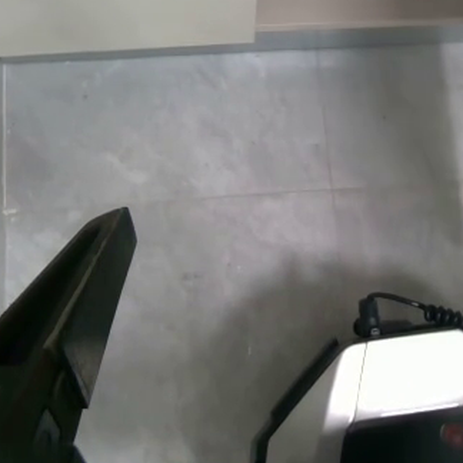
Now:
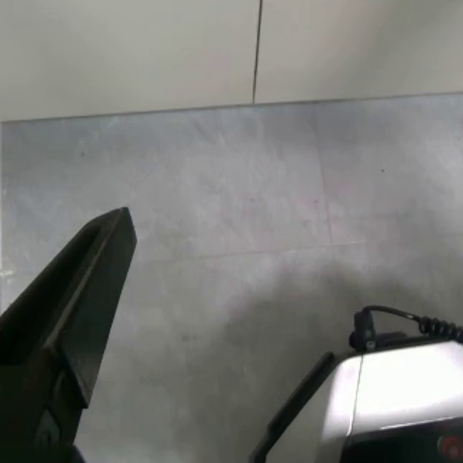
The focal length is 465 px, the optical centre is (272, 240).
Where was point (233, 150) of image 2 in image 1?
[235, 94]
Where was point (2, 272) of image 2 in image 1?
[5, 210]
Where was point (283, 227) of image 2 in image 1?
[284, 171]
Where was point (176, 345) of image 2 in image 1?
[177, 283]
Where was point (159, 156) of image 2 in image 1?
[161, 99]
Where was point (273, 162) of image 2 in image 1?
[275, 106]
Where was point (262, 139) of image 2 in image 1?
[264, 83]
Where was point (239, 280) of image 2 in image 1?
[240, 222]
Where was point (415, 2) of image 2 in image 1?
out of view
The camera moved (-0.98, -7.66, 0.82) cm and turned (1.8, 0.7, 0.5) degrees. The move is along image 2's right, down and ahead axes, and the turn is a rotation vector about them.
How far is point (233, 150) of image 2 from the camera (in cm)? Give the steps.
Same point in image 1: (235, 94)
Lens distortion: small
With the camera's turn undone = (235, 94) rotated by (-1.8, -0.7, -0.5) degrees = (228, 110)
Parallax in y = 110 - 150 = -40 px
Pixels from centre = 110 - 240 = -130 px
Depth = (focal length * move down - pixels from centre * move ahead) / parallax = (465 * (-7.66) - (-130) * 0.82) / (-40) = (-3561.9 - (-106.6)) / (-40) = -3455.3 / (-40) = 86.4 cm
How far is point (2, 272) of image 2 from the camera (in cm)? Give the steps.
Same point in image 1: (5, 210)
Lens distortion: small
With the camera's turn undone = (5, 210) rotated by (-1.8, -0.7, -0.5) degrees = (-2, 227)
Parallax in y = 227 - 272 = -45 px
Pixels from centre = 227 - 240 = -13 px
Depth = (focal length * move down - pixels from centre * move ahead) / parallax = (465 * (-7.66) - (-13) * 0.82) / (-45) = (-3561.9 - (-10.66)) / (-45) = -3551.24 / (-45) = 78.9 cm
